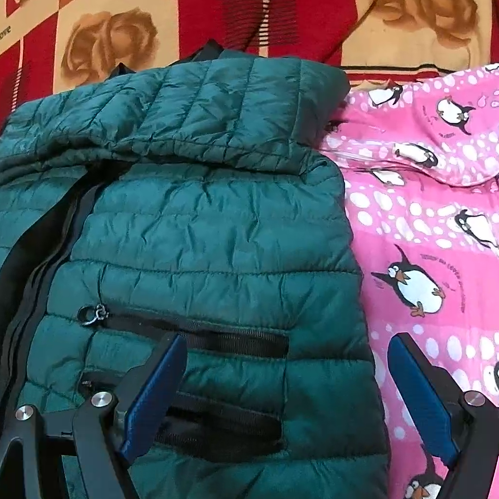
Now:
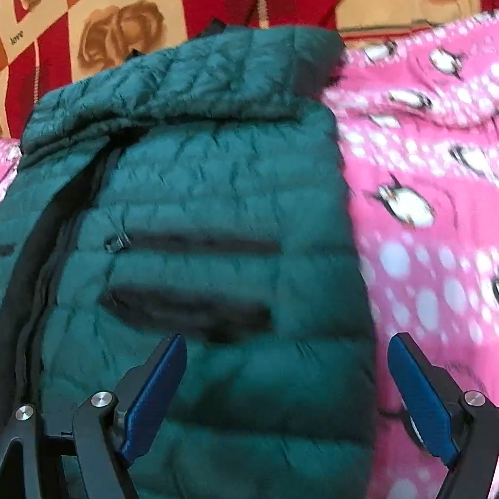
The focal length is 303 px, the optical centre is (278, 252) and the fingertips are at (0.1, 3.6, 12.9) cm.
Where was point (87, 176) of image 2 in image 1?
[59, 218]
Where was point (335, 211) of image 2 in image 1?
[344, 301]
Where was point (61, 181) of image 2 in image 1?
[30, 216]
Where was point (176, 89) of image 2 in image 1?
[164, 122]
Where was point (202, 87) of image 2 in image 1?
[194, 125]
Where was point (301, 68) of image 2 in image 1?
[305, 112]
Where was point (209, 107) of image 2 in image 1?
[201, 150]
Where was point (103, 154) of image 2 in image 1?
[78, 190]
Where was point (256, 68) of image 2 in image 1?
[255, 107]
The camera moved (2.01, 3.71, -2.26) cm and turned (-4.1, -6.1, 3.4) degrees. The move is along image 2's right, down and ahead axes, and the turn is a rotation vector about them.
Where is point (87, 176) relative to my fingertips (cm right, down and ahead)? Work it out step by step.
Same point in image 1: (59, 218)
Lens distortion: too large to triangulate
Depth ≈ 23.3 cm
Right of the camera ≈ -17.6 cm
Down from the camera ≈ -7.0 cm
From the fingertips = (right, down, depth) - fingertips = (-17.6, -7.0, 23.3) - (0.1, 3.6, 12.9) = (-17.7, -10.6, 10.4) cm
Would closing now pinch that exact spot? no
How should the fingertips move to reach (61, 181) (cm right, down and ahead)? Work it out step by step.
Same point in image 1: (30, 216)
Lens distortion: too large to triangulate
Depth ≈ 24.1 cm
Right of the camera ≈ -21.8 cm
Down from the camera ≈ -7.1 cm
From the fingertips = (right, down, depth) - fingertips = (-21.8, -7.1, 24.1) - (0.1, 3.6, 12.9) = (-21.9, -10.7, 11.2) cm
Would closing now pinch that exact spot? no
